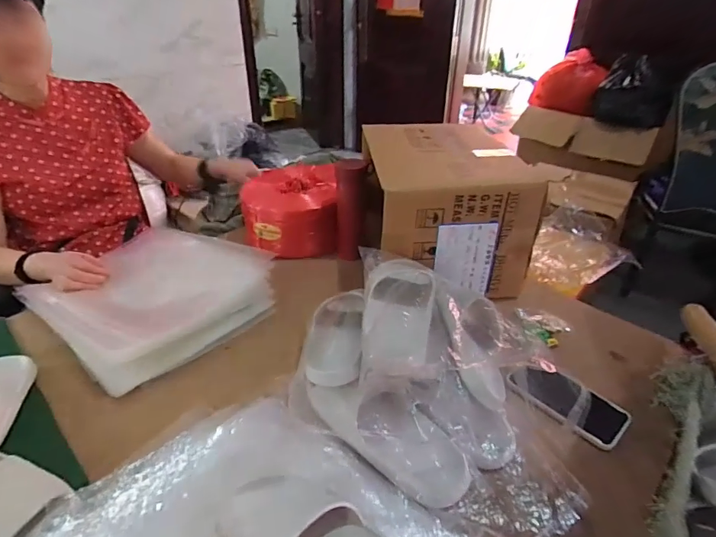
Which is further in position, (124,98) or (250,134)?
(250,134)

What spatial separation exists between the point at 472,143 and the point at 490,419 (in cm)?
57.8

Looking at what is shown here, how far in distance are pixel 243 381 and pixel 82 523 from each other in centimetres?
27.5

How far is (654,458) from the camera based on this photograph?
0.55 meters

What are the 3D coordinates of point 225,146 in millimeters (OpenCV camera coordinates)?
(-702, -649, 2313)

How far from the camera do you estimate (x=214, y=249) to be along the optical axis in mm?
890

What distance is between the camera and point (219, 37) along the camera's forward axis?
2.25 metres

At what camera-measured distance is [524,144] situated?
2.13m

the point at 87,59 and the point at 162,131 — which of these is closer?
the point at 87,59

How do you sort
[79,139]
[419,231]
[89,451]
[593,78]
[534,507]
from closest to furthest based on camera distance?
1. [534,507]
2. [89,451]
3. [419,231]
4. [79,139]
5. [593,78]

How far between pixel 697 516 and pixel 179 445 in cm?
61.5

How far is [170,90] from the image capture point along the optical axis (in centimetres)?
226.3

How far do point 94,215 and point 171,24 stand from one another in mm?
1576

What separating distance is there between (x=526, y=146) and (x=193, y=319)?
1891 mm

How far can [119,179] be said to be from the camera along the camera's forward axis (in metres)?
1.07

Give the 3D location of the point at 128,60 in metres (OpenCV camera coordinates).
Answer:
(-1.121, -1.016, 2.133)

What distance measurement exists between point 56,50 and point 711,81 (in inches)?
99.98

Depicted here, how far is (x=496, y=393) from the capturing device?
57.3cm

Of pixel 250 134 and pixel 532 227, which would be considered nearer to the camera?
pixel 532 227

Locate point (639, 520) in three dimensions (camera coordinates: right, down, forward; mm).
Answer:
(314, 282, 488)

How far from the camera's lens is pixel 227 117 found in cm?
243.0

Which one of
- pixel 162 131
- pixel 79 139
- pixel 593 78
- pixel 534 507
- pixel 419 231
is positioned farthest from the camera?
pixel 162 131

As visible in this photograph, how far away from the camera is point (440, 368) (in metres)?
0.56
